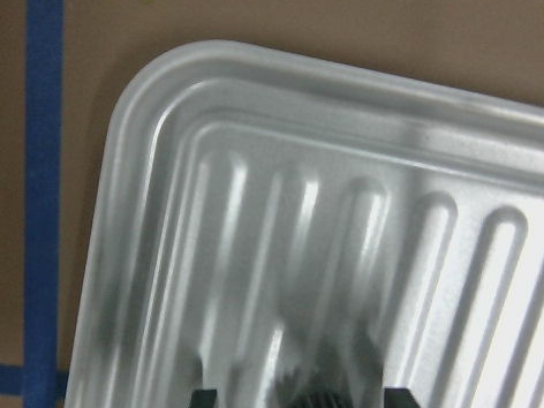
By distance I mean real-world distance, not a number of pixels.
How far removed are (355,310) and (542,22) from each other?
9.3 cm

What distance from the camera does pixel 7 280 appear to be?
153mm

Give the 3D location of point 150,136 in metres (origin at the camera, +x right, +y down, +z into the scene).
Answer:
(-0.032, -0.018, 0.143)

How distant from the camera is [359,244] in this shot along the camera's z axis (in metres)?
0.153

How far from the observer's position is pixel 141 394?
158 mm

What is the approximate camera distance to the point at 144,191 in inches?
5.82

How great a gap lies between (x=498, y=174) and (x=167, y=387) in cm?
11.3

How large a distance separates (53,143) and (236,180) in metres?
0.052

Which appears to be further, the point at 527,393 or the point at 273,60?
the point at 527,393

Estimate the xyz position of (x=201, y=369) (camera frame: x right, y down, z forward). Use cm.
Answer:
(-2.1, 4.9, 15.7)

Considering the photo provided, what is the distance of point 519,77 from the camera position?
0.148m

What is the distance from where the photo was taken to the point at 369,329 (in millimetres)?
156

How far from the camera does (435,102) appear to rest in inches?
5.55

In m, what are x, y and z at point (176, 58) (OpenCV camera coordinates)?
(-0.023, -0.036, 0.133)

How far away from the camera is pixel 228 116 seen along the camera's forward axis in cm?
14.6

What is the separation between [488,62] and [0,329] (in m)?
0.157

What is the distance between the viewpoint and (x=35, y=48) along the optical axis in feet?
0.473

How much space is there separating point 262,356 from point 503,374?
72 mm

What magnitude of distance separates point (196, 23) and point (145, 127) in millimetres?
31
